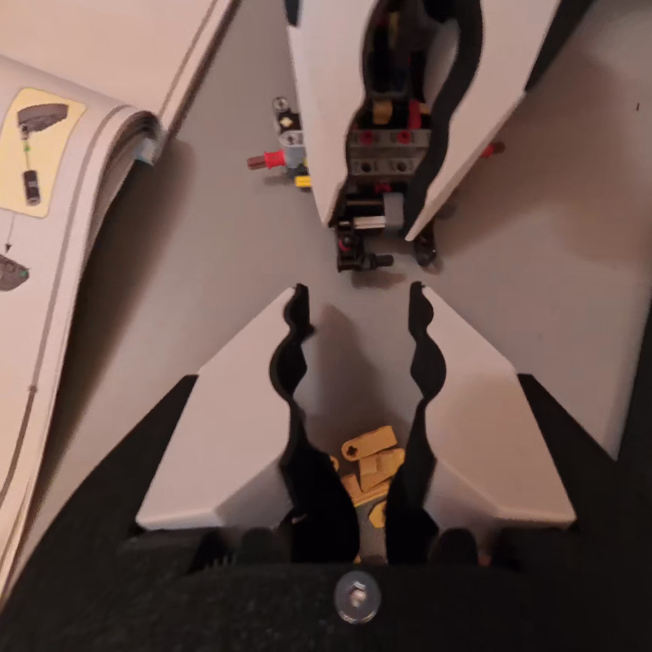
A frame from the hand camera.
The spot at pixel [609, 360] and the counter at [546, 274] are 53 mm apart.
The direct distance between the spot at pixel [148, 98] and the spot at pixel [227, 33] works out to 53 mm.
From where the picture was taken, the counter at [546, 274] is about 180 mm away.
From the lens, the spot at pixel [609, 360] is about 173 mm away.
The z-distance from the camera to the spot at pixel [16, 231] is 150 mm.
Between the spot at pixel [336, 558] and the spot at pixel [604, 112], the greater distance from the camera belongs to the spot at pixel [604, 112].
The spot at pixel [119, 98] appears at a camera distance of 181 mm.
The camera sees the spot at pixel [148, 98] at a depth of 182 mm.
